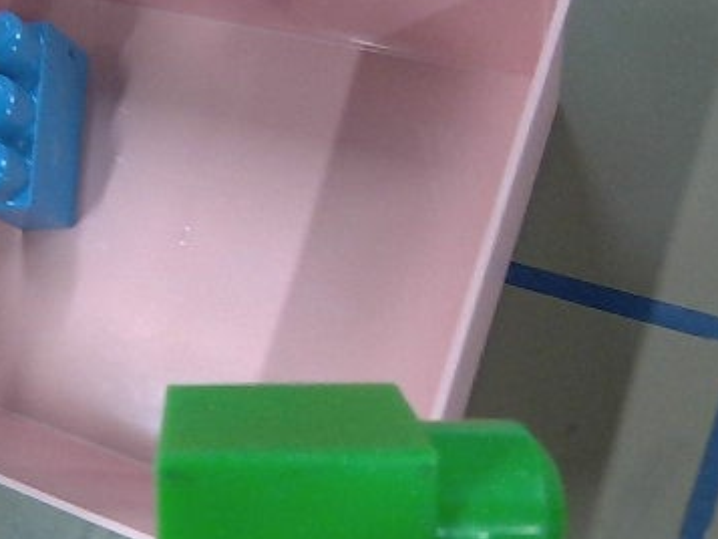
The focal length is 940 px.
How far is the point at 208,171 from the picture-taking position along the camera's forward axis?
45.8cm

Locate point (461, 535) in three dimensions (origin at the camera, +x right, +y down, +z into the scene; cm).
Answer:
(1.5, 3.8, 13.5)

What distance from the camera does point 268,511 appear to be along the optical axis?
12.2cm

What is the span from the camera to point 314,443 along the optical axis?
5.00 inches

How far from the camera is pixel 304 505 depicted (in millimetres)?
123

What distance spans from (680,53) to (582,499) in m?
0.194

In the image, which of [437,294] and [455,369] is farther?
[437,294]

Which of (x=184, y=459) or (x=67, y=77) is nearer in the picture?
(x=184, y=459)

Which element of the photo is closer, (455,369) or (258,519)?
(258,519)

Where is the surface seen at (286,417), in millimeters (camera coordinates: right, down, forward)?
(-11, 22, 137)

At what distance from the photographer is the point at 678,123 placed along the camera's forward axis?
0.411m

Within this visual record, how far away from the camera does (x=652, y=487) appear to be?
0.383 meters

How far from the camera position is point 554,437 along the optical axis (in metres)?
0.396

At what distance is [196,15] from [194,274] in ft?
0.441

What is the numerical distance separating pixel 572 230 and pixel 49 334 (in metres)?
0.258

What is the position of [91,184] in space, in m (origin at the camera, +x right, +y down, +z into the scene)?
(-0.137, -0.044, 0.473)

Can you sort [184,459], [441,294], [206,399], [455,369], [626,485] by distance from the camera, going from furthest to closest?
[441,294], [626,485], [455,369], [206,399], [184,459]

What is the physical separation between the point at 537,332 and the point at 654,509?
0.085 metres

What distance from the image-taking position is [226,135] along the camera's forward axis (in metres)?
0.460

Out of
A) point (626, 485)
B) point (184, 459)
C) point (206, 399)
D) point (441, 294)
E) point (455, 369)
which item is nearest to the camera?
point (184, 459)

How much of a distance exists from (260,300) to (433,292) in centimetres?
8.2

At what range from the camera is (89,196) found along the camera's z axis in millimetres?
472

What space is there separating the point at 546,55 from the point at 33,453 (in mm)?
265
